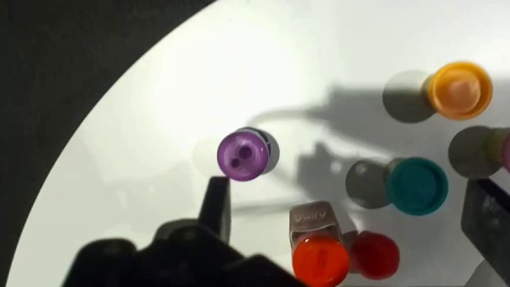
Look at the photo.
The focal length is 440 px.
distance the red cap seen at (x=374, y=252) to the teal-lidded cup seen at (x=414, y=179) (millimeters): 78
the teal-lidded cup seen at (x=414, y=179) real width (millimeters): 52
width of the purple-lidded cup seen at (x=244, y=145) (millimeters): 46
